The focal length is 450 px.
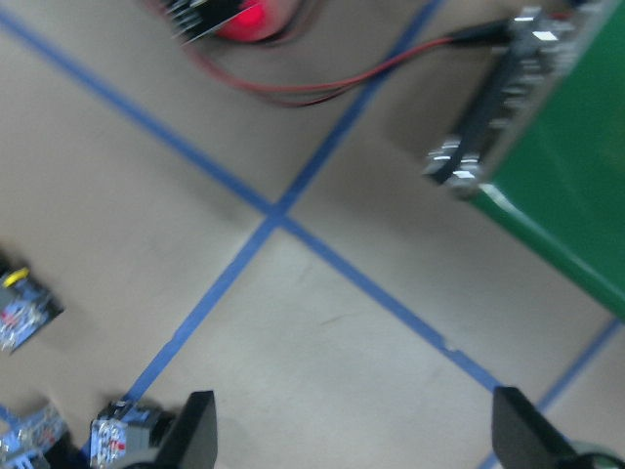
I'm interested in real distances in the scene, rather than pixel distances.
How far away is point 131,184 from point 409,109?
195 mm

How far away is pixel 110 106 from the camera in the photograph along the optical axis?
30.0cm

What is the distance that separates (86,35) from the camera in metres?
0.29

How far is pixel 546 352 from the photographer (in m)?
0.33

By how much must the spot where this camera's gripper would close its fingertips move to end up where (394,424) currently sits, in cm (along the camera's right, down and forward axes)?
(4.6, 8.2, 17.6)

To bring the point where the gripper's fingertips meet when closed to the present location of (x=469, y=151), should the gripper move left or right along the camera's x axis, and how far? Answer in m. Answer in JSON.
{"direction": "right", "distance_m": 0.069}

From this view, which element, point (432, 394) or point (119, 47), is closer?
point (119, 47)

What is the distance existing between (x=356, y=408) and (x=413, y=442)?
0.166 ft

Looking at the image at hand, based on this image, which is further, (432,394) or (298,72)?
(432,394)

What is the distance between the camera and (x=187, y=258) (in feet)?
1.03

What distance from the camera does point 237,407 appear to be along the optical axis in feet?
1.09

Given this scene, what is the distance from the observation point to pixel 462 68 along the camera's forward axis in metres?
0.30

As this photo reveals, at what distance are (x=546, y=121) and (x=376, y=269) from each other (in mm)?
141

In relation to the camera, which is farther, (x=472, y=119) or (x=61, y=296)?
(x=61, y=296)

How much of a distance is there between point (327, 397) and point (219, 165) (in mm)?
183

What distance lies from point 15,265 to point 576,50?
372 millimetres

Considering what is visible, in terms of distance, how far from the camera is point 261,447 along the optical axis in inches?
13.21

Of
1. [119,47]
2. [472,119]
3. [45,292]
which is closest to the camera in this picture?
[472,119]

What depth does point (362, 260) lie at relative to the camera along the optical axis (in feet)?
1.04

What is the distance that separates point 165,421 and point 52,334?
102 millimetres

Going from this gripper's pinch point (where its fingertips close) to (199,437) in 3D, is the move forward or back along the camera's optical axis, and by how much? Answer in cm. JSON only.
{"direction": "back", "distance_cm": 3.4}

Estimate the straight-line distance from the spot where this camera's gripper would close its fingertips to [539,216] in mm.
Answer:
152

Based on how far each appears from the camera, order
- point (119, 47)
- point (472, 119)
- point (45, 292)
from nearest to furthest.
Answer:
1. point (472, 119)
2. point (119, 47)
3. point (45, 292)

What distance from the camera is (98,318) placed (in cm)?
32.0

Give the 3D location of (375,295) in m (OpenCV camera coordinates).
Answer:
(0.043, 0.042, 0.322)

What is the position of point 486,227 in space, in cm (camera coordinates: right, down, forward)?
(12.0, -0.6, 31.7)

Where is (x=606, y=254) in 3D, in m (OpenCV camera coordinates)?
(0.159, 0.010, 0.246)
